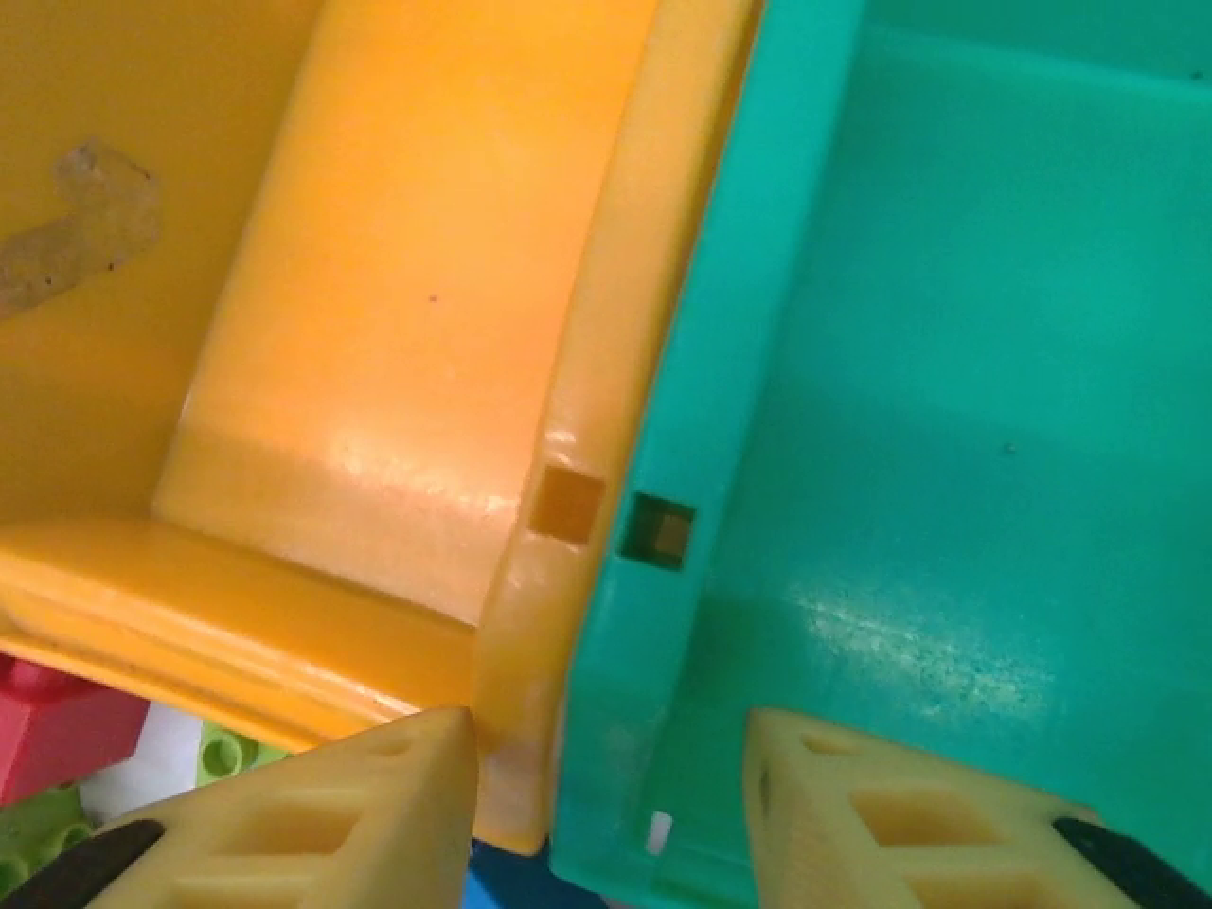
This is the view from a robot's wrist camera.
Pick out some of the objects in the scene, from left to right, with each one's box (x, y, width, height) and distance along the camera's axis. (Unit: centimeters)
- red toy block: [0, 655, 150, 150]; 14.1 cm
- orange plastic bin: [0, 0, 756, 850]; 16.6 cm
- green plastic bin: [553, 0, 659, 907]; 14.4 cm

